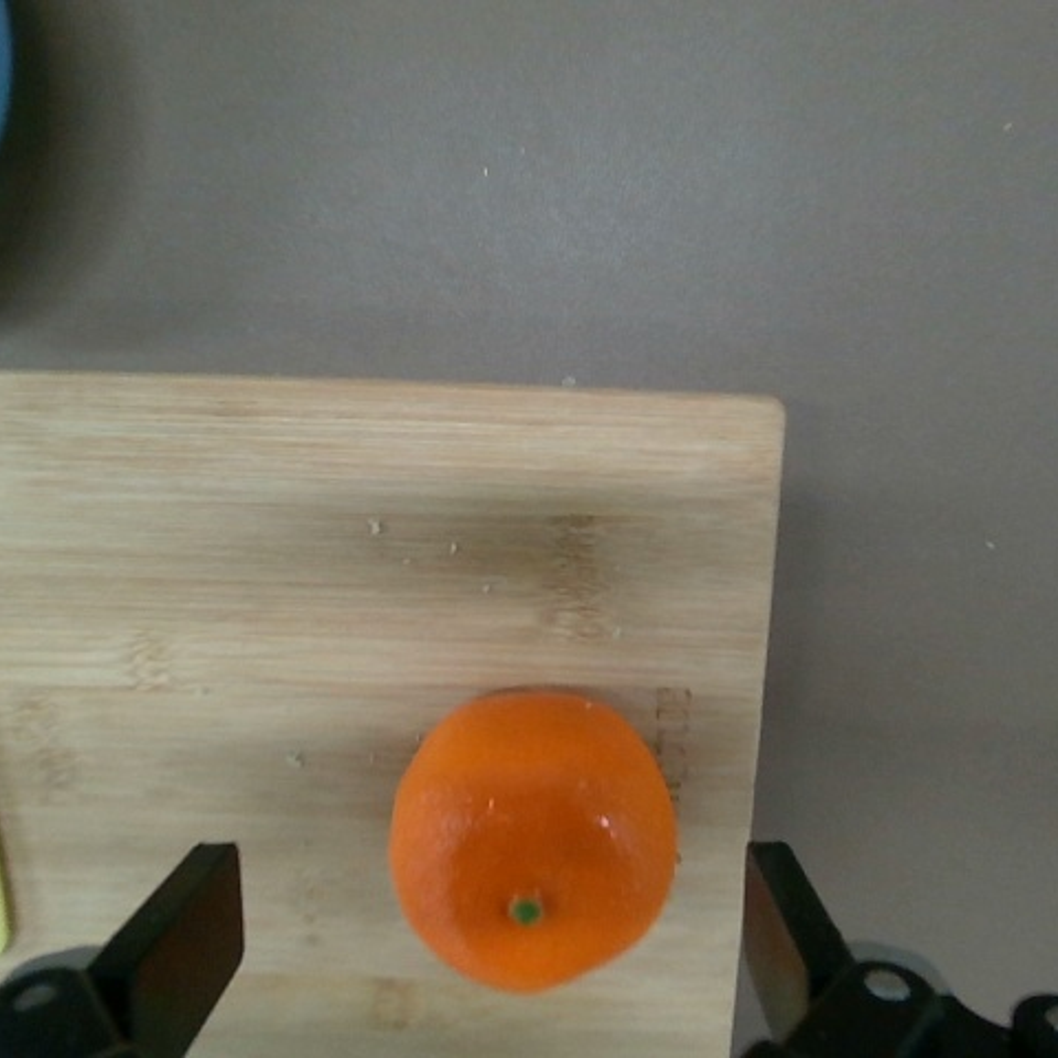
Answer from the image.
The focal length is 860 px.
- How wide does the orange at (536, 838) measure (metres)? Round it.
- roughly 0.07 m
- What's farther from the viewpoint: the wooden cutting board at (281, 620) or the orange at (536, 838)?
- the wooden cutting board
